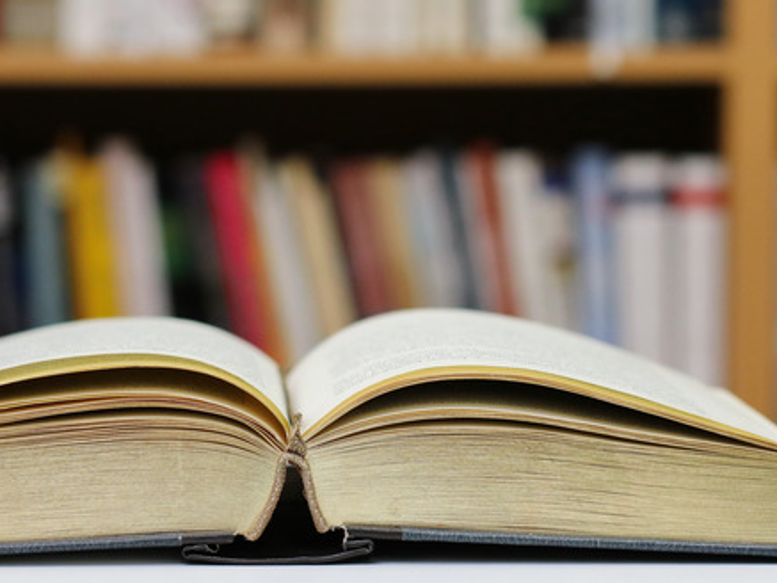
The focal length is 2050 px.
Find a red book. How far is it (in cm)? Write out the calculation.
Position in the image: (237, 247)
Endpoints: (217, 151), (258, 347)
Apparent size = √((258 − 217)² + (347 − 151)²) = 200 px
Actual size ≈ 16.0 cm
Distance from the camera = focal length × actual size ÷ apparent size = 2050 × 16.0 ÷ 200 = 164.0 cm
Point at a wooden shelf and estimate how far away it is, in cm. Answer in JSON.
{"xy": [169, 71], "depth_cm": 160.7}
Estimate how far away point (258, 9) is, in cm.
164.0
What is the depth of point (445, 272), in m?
1.643
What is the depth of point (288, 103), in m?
1.923
